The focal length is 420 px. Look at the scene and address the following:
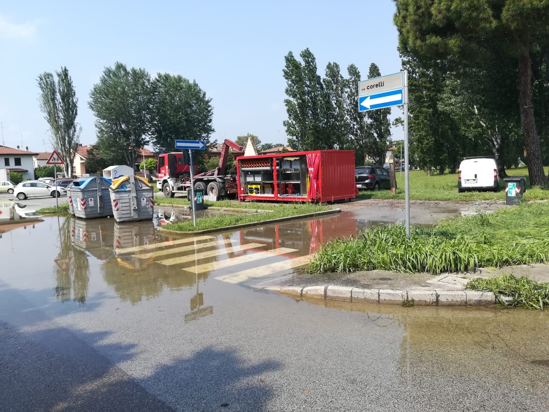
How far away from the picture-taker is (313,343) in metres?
4.48

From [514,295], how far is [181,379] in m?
4.17

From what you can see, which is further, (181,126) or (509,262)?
(181,126)

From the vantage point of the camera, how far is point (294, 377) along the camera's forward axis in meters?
3.72

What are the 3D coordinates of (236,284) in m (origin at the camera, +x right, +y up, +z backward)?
(-0.64, -1.30, -7.05)

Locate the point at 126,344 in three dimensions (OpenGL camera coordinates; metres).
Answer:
(-1.63, -1.52, -4.64)

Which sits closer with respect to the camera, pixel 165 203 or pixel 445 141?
pixel 165 203

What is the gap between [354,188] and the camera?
20.5 meters

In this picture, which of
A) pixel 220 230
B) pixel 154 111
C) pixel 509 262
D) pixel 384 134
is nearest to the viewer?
pixel 509 262

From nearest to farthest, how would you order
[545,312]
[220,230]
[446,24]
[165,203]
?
[545,312] < [220,230] < [446,24] < [165,203]

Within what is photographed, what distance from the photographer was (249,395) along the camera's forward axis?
344cm

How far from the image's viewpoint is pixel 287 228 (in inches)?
520

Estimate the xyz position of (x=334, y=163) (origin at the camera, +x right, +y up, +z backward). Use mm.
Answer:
(2704, 1938, -19156)

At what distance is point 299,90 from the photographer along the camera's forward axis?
1549 inches

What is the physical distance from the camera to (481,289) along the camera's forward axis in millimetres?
5496

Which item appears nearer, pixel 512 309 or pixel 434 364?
pixel 434 364

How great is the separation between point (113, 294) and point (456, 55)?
61.4 feet

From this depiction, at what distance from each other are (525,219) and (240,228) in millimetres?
7838

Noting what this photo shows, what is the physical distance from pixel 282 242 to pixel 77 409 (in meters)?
7.60

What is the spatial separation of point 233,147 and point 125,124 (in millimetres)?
33592

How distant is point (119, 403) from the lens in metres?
3.40

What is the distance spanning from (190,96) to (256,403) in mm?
55800

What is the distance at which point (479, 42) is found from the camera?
1942 centimetres
